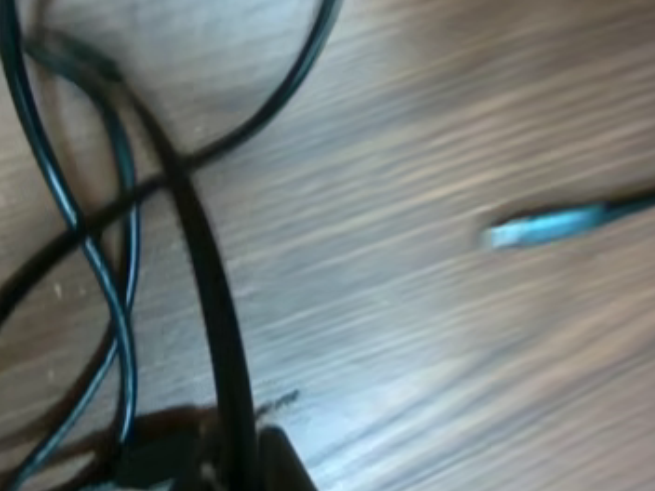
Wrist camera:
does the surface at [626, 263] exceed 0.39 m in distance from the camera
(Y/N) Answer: N.
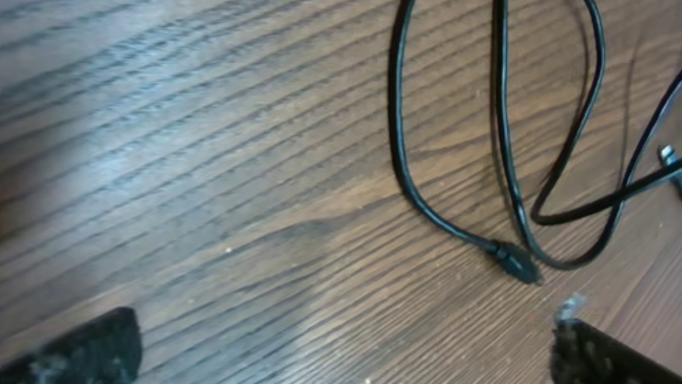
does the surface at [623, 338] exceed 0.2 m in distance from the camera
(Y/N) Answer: Y.
